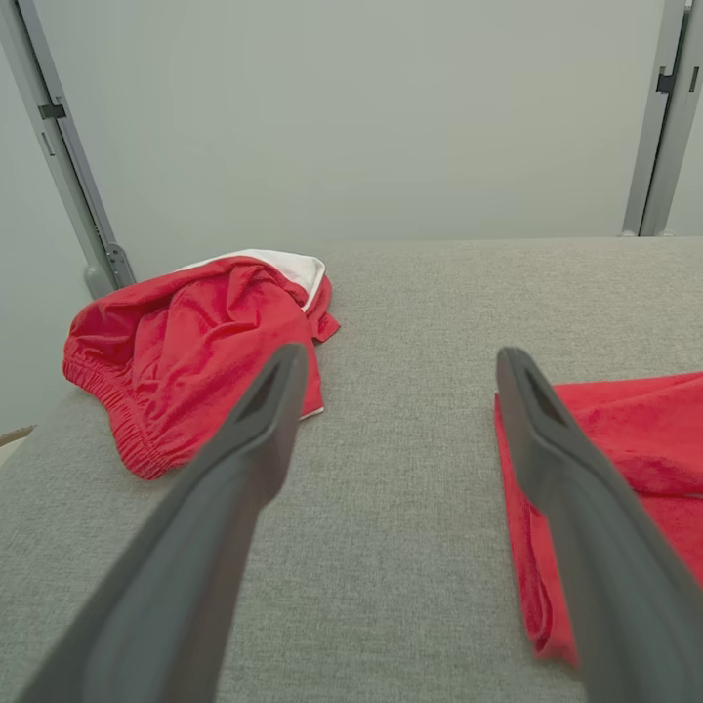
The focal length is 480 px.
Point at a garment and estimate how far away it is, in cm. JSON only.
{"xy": [172, 343], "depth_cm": 30.4}
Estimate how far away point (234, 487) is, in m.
0.073
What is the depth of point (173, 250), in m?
0.941
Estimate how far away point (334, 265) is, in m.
0.478
